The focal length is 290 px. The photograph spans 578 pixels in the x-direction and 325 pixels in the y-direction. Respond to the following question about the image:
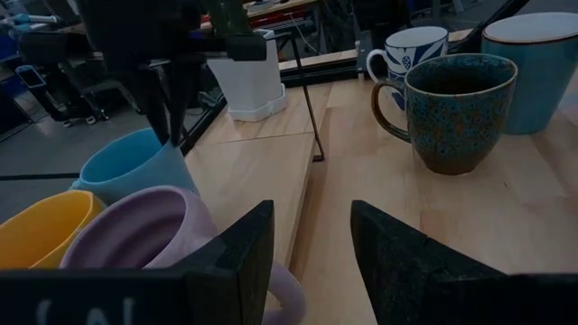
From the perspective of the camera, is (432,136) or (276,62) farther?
(276,62)

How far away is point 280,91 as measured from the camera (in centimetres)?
56.9

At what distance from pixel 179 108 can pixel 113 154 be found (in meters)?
0.090

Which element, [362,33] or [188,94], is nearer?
[188,94]

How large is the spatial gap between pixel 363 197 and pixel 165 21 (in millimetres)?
264

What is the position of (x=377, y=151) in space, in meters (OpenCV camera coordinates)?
(0.121, -0.020, 0.406)

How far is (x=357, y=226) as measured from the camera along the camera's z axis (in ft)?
0.325

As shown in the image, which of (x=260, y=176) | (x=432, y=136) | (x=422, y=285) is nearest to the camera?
(x=422, y=285)

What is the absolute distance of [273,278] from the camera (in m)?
0.148

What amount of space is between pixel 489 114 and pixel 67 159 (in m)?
3.404

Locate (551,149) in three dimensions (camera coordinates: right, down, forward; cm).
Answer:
(29.9, -1.8, 33.2)

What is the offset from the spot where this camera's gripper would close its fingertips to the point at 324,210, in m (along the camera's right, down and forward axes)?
(0.029, 0.034, 0.234)

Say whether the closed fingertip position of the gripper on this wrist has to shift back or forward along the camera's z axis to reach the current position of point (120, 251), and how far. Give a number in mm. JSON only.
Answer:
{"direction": "forward", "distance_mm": 75}

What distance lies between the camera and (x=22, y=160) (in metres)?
3.017

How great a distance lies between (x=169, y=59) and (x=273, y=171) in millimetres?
169

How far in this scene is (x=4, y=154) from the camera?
3292 millimetres

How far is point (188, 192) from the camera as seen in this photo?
18.2 centimetres

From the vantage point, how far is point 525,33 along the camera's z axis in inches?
12.35

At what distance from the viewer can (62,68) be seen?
3.325m

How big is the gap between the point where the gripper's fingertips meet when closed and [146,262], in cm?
14.4

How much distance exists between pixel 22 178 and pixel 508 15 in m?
3.609

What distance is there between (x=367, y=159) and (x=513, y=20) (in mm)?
239

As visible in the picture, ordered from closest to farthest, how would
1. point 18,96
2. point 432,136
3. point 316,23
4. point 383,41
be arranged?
1. point 432,136
2. point 383,41
3. point 316,23
4. point 18,96

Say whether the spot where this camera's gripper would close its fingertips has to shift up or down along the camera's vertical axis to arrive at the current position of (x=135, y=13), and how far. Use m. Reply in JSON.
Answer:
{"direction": "up", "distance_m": 0.127}

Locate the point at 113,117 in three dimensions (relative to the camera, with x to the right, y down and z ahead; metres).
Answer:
(-2.097, -0.560, 3.424)

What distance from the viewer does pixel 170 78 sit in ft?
0.815
